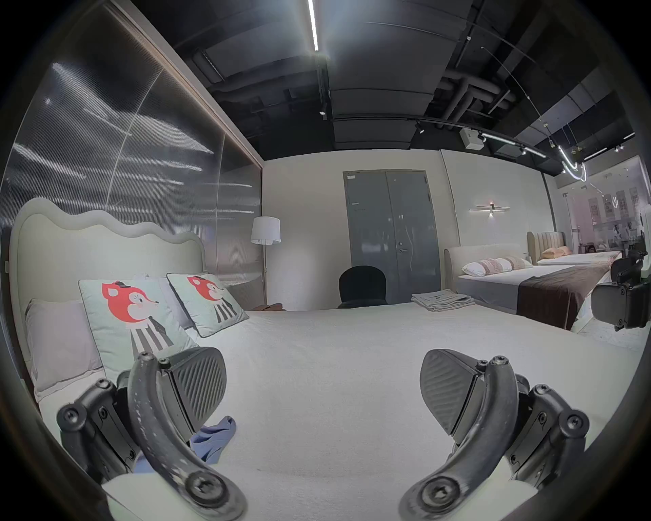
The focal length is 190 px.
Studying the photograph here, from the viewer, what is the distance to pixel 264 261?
9.392 feet

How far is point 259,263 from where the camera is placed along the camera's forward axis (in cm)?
272.9

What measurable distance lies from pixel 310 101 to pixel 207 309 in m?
3.476

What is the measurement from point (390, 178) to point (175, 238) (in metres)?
2.977

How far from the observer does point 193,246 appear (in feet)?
4.293

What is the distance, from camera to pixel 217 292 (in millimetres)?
1003

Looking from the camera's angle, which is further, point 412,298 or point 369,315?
point 412,298

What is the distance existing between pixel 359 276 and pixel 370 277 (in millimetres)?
110

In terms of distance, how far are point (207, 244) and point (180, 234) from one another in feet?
1.373

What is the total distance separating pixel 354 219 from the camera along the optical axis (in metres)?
2.858

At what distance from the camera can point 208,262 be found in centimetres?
159.1

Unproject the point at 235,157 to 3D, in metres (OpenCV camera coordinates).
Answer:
(-1.189, -1.352, 2.132)

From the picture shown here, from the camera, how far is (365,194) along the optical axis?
2861 mm

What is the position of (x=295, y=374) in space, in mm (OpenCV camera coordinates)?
(-84, 319, 472)

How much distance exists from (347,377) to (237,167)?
2.627 meters

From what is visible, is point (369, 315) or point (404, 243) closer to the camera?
point (369, 315)

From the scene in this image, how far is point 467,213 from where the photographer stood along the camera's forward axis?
2682 mm

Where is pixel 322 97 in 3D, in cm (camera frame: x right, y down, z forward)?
(-4.3, -184.2, 167.6)

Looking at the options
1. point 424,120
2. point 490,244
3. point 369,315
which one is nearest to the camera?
point 369,315

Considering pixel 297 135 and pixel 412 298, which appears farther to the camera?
pixel 297 135

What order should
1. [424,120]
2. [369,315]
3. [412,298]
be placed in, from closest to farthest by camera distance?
1. [369,315]
2. [412,298]
3. [424,120]

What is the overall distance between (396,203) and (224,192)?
243.7 cm

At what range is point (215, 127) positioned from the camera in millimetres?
1612
